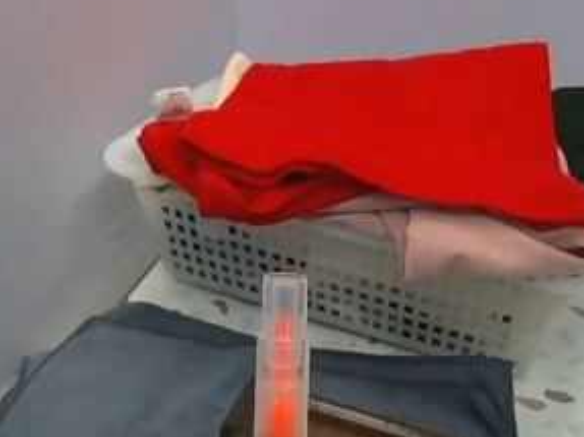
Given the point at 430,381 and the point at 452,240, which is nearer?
the point at 452,240

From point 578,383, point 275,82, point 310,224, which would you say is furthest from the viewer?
point 275,82

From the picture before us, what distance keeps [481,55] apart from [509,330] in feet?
0.806

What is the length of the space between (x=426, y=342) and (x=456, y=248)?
0.396 feet

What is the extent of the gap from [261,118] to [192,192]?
0.068 metres

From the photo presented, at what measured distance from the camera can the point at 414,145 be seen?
51.4 centimetres

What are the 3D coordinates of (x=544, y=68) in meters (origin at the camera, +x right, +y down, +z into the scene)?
(0.195, -0.115, 0.626)

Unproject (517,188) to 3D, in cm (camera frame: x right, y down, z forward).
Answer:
(13.1, -1.7, 46.1)

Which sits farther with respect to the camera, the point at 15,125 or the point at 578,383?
the point at 578,383

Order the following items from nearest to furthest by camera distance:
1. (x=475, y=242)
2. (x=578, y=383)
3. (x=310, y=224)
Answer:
1. (x=475, y=242)
2. (x=310, y=224)
3. (x=578, y=383)

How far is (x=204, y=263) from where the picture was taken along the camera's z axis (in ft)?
1.905

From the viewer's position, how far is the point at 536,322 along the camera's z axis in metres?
0.489

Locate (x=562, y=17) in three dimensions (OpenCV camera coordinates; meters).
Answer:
(0.253, -0.186, 0.762)

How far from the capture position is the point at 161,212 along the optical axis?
1.845 feet

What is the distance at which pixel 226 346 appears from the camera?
526 mm

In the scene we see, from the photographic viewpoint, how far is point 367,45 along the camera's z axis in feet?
2.704

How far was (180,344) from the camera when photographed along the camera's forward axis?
526mm

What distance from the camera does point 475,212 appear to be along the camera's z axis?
0.447 metres

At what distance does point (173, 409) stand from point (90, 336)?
0.318ft

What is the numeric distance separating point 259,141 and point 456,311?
0.165m

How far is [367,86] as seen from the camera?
637mm

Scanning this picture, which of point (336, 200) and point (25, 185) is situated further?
point (25, 185)

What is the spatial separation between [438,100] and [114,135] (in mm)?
244
